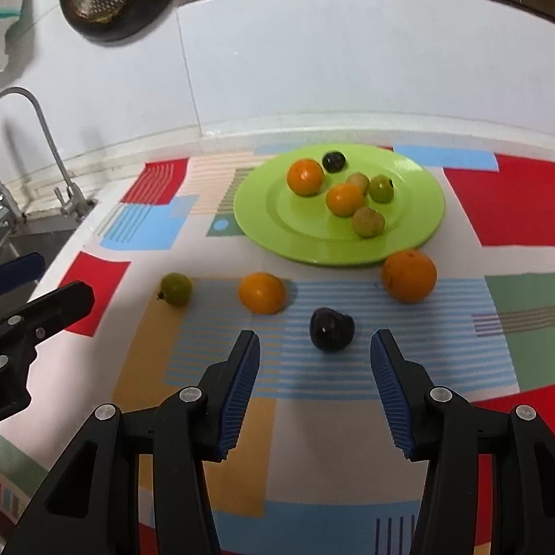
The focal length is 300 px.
Of the larger orange located at x=408, y=275 and the dark plum, the narrower object in reality is the dark plum.
Vertical direction in the photo, the green plate located at x=413, y=218 to the dark plum: down.
the depth move for the green plate located at x=413, y=218 to reach the dark plum, relative to the camera, is closer
The side of the image the dark plum must move toward to reach the green fruit located at x=175, y=288 is the left.
In the frame, the green plate located at x=413, y=218 relative to the green fruit located at x=175, y=288 is on the right.
Since the larger orange located at x=408, y=275 won't move, the green fruit located at x=175, y=288 must go to the right in the image to meet it.
